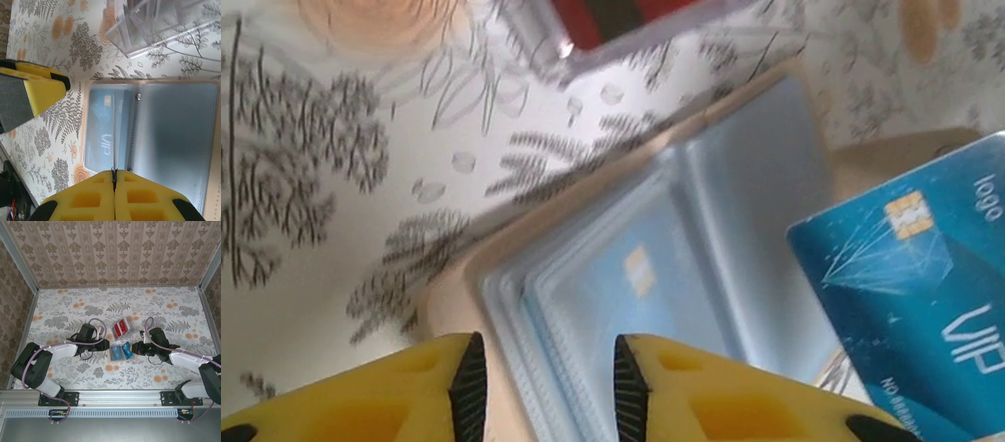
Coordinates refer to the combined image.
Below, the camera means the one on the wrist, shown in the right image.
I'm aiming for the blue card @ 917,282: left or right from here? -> It's right for the blue card @ 917,282.
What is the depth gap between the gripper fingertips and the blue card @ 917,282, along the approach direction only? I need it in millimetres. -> 43 millimetres in the pointing direction.
